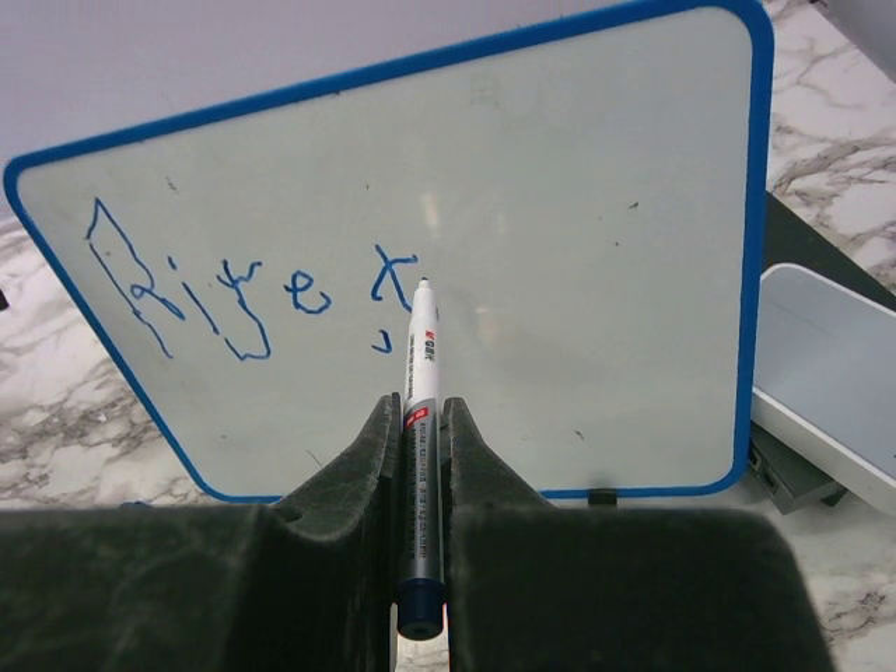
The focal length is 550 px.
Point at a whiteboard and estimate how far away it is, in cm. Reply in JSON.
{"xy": [564, 168], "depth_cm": 18.7}
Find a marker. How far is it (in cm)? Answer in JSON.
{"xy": [422, 573], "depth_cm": 9.0}
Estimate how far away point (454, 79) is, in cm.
17.8
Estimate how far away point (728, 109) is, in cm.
16.8
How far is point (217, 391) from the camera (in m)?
0.279
